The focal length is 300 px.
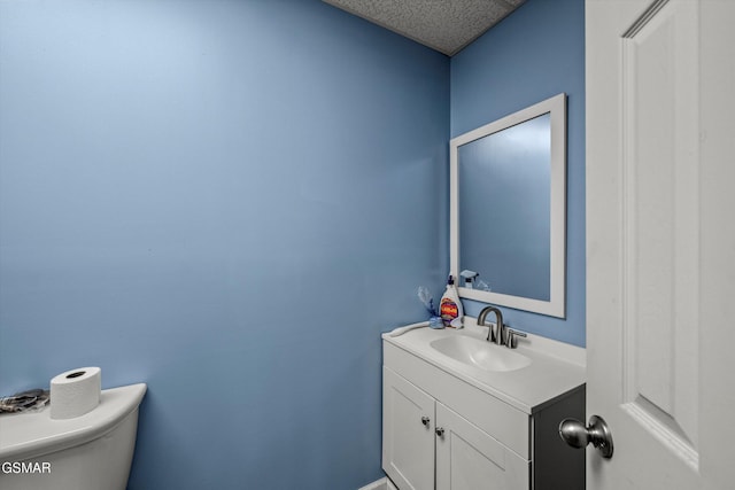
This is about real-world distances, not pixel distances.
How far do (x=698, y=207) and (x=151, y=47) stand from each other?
1469 mm

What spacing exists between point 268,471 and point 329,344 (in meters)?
0.54

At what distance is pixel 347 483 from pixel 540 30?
219 cm

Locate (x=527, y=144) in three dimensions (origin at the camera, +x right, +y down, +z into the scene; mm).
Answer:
(711, -449, 1312)

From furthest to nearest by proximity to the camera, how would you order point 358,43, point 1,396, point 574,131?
point 358,43 → point 574,131 → point 1,396

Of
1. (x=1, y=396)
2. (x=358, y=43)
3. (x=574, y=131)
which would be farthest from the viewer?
(x=358, y=43)

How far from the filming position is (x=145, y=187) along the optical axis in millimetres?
1015

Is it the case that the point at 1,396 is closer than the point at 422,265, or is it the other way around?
the point at 1,396

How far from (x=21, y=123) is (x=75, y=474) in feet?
3.29

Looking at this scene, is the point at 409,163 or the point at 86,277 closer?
the point at 86,277

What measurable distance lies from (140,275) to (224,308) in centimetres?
29

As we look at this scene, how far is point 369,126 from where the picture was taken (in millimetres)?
1459

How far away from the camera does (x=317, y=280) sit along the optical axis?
1318 millimetres

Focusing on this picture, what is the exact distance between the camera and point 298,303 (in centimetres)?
127

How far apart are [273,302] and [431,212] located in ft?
3.16

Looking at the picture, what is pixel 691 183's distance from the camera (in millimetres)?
346

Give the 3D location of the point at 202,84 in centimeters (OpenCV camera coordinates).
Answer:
(-62, -60, 110)

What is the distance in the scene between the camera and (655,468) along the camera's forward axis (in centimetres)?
40

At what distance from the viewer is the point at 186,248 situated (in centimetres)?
107

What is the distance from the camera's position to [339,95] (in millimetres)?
1380

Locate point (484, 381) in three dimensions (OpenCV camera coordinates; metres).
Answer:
(0.38, 0.45, 0.96)

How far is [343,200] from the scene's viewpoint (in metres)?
1.38

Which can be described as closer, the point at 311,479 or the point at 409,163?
the point at 311,479
